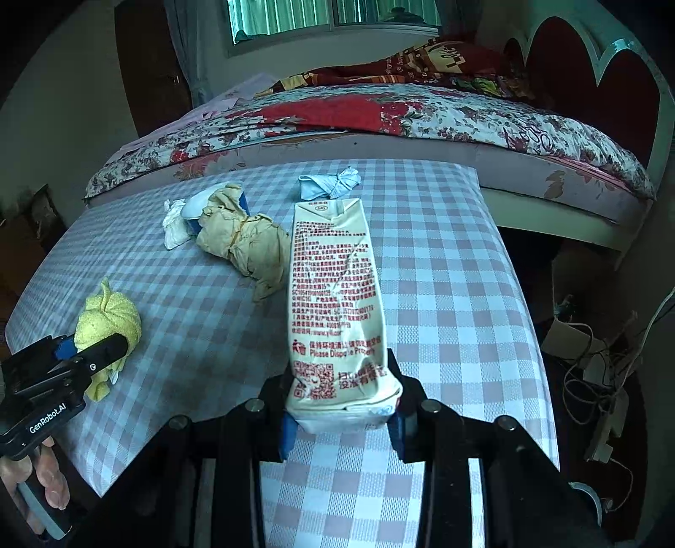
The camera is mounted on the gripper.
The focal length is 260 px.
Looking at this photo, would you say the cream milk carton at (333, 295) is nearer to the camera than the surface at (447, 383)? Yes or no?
Yes
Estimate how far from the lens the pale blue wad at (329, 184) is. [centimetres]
28.7 cm
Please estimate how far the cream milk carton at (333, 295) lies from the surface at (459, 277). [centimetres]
15.0 cm
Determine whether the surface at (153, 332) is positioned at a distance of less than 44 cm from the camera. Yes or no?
Yes
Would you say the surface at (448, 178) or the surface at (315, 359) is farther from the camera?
The surface at (448, 178)
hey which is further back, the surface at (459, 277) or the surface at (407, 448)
The surface at (459, 277)
